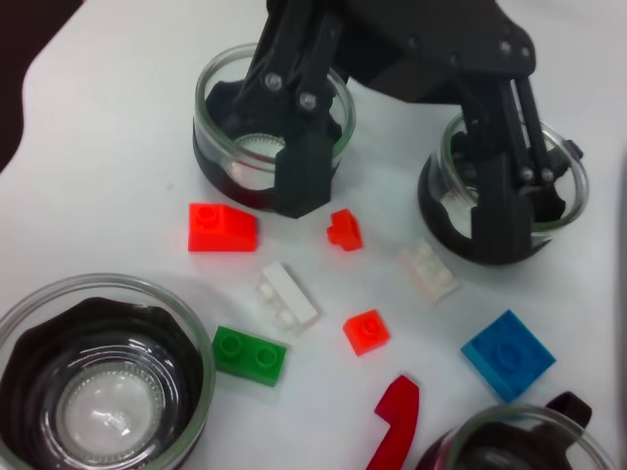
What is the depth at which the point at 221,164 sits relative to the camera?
0.883 ft

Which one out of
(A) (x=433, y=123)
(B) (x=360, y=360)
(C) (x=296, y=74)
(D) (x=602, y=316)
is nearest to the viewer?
(C) (x=296, y=74)

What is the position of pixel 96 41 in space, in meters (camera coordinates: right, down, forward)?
(-0.124, -0.109, 0.333)

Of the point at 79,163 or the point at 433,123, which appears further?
the point at 433,123

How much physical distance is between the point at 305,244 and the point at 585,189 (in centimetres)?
13.7

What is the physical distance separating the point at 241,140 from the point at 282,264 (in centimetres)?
7.3

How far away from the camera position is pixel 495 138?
0.219 metres

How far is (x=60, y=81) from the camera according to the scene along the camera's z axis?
0.314m

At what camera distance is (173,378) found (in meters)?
0.231

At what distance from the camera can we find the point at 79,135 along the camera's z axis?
0.299 metres

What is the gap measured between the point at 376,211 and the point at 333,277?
0.048m

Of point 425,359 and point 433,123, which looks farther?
point 433,123

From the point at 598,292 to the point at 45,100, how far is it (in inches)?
11.93

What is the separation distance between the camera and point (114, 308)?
0.737 ft

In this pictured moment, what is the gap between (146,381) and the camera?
238mm

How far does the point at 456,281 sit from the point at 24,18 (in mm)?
273

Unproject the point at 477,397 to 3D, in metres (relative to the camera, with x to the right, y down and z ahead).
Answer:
(0.072, 0.073, 0.272)

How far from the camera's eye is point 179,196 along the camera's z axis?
11.54 inches

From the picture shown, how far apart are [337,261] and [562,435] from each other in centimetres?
12.3

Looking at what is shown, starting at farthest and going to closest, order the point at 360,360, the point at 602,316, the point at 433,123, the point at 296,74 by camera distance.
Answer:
the point at 433,123, the point at 602,316, the point at 360,360, the point at 296,74

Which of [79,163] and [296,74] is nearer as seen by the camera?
[296,74]

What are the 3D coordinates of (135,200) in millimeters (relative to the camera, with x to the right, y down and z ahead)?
(-89, -18, 287)

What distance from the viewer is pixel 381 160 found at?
1.092 ft
